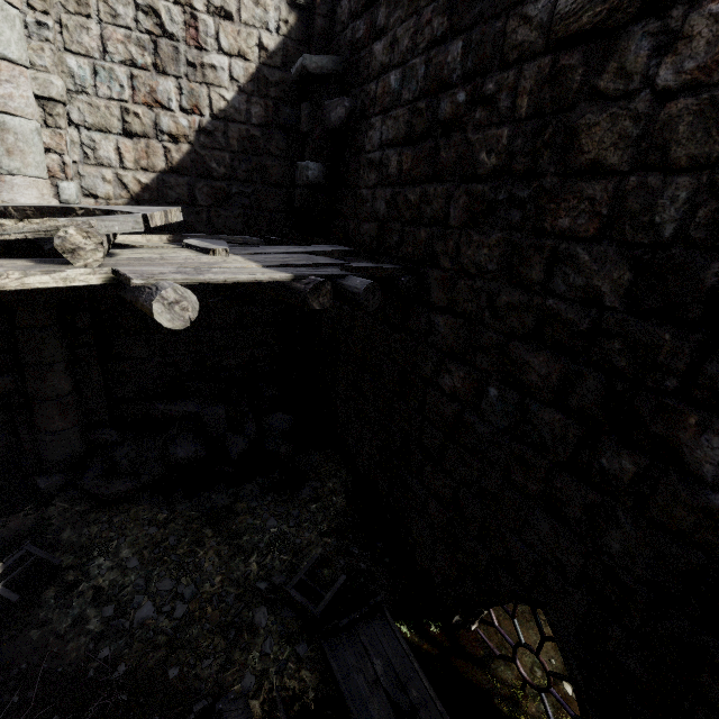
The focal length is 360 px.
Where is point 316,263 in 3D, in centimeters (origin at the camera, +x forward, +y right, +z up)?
(403, -49, 108)

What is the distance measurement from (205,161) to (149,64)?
1.43 m

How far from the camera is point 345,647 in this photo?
4.38 meters

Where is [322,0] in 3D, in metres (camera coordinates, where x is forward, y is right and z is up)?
(6.13, -0.62, 6.12)

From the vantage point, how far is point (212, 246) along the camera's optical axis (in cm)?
387

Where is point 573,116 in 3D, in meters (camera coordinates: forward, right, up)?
(2.88, 1.72, 1.95)

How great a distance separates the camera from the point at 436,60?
4105 millimetres

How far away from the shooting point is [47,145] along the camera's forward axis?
204 inches

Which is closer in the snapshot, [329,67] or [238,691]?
[238,691]

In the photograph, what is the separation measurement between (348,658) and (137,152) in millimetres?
7978

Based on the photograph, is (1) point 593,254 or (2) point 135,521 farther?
(2) point 135,521

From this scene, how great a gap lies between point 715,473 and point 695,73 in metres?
2.53

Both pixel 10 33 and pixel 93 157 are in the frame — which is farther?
pixel 93 157

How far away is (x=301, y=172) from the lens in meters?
6.30

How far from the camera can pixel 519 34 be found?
3217mm

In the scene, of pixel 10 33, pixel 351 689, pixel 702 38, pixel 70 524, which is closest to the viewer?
pixel 702 38

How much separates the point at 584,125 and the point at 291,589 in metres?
5.80

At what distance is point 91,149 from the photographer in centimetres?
563

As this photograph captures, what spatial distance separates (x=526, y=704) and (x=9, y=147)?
369 inches

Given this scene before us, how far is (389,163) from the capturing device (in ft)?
16.4

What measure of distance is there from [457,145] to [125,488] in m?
7.03

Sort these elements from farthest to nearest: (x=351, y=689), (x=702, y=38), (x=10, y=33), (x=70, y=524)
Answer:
(x=70, y=524) → (x=10, y=33) → (x=351, y=689) → (x=702, y=38)

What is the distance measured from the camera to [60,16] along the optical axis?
5.01 meters
